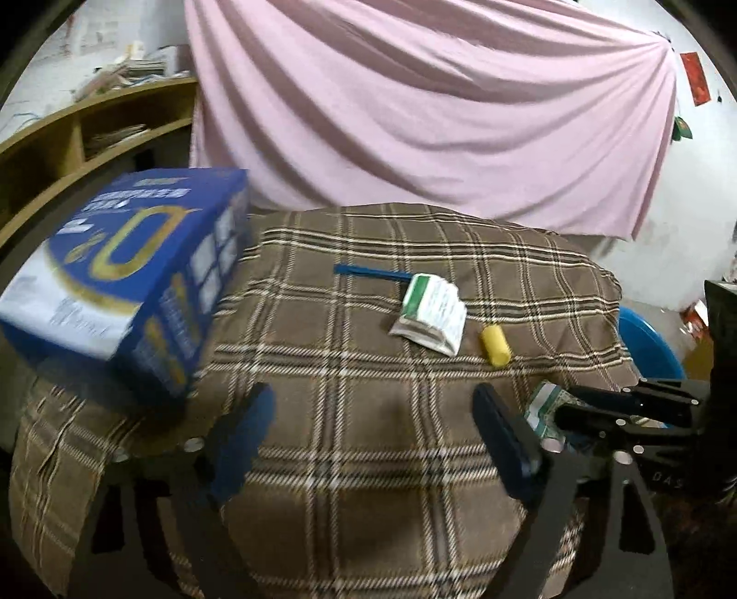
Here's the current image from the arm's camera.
### Tell which is farther away: the spot at pixel <384, 209> or the spot at pixel <546, 106>.
The spot at pixel <546, 106>

### How far is the spot at pixel <384, 209> located from the spot at pixel <366, 251>? Round it.
Around 0.08 m

### please estimate depth for the spot at pixel <229, 388>
Round it.
Around 0.14 m

### Can you tell how far the spot at pixel <366, 251> is from the camera? Round it.
Around 0.25 m

### Estimate how far the spot at pixel <289, 349> lies from the spot at pixel <293, 402> in the physical scene. Round it.
Around 0.04 m

### I'd like the distance from the camera to the spot at pixel <293, 402>. Round it.
Around 0.14 m

